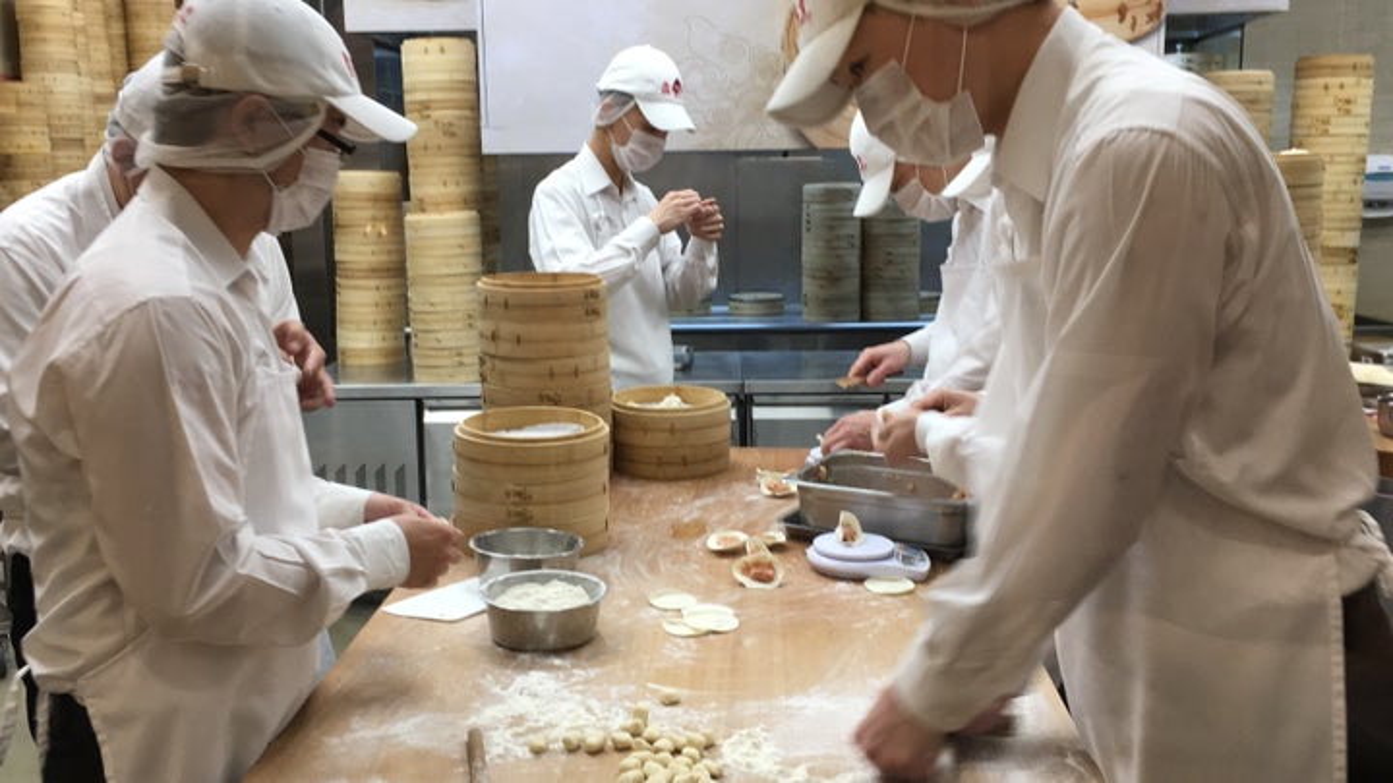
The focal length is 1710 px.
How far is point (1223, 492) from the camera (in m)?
2.017
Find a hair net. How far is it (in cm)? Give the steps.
Location: (219, 126)
Endpoints: (153, 118), (312, 134)
Apparent size = √((312 − 153)² + (134 − 118)²) = 160 px
Real size ≈ 21.1 cm
Distance from the camera = focal length × real size / apparent size = 1710 × 21.1 / 160 = 225.5 cm
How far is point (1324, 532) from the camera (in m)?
2.021
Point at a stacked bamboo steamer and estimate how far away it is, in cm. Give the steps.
Location: (445, 203)
Endpoints: (442, 37), (445, 377)
Apparent size = √((445 − 442)² + (377 − 37)²) = 340 px
Real size ≈ 84.7 cm
Distance from the camera = focal length × real size / apparent size = 1710 × 84.7 / 340 = 426.0 cm
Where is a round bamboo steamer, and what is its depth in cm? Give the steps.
Location: (533, 470)
Endpoints: (455, 461), (606, 480)
Apparent size = √((606 − 455)² + (480 − 461)²) = 152 px
Real size ≈ 24.3 cm
Distance from the camera = focal length × real size / apparent size = 1710 × 24.3 / 152 = 273.4 cm
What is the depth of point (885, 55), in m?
2.092
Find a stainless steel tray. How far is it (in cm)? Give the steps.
Location: (885, 499)
Endpoints: (798, 478), (970, 521)
Apparent size = √((970 − 798)² + (521 − 478)²) = 177 px
Real size ≈ 28.6 cm
Distance from the camera = focal length × real size / apparent size = 1710 × 28.6 / 177 = 276.3 cm
